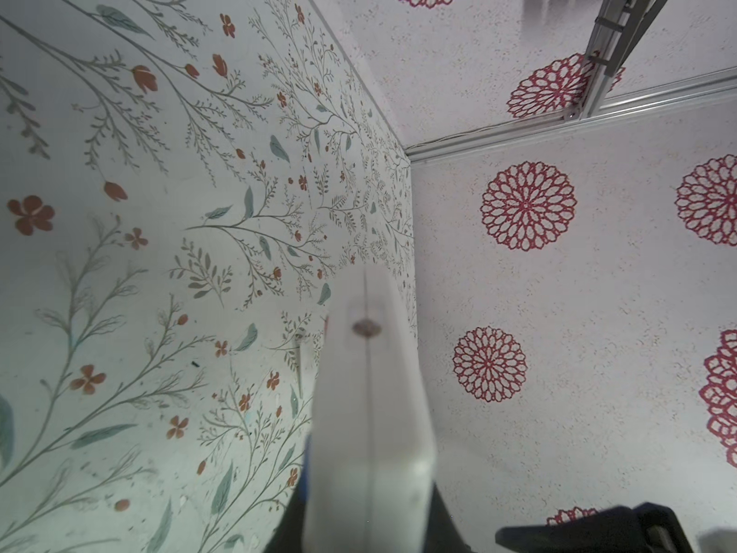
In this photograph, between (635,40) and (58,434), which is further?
(635,40)

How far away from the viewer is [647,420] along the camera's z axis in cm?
64.3

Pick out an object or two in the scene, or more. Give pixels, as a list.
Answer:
- remote control (371,431)

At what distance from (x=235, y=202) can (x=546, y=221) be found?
730mm

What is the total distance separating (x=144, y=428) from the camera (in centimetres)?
18.4

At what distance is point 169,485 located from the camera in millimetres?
196

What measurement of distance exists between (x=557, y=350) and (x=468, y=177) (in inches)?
17.94

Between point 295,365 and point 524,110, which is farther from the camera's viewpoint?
point 524,110

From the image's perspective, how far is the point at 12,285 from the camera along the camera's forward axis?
0.137 meters

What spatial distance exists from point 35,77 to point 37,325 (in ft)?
0.369

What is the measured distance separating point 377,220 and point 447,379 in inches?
18.26

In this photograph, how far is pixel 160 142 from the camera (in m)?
0.203

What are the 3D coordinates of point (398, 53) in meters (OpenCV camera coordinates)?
(0.053, -0.375, 0.552)

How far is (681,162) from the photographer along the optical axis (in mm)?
650

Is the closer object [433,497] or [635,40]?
[433,497]

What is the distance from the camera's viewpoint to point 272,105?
0.313 metres

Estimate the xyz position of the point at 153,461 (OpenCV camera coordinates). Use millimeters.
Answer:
(-130, 104, 187)

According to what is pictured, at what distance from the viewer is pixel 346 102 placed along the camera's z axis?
47.4cm
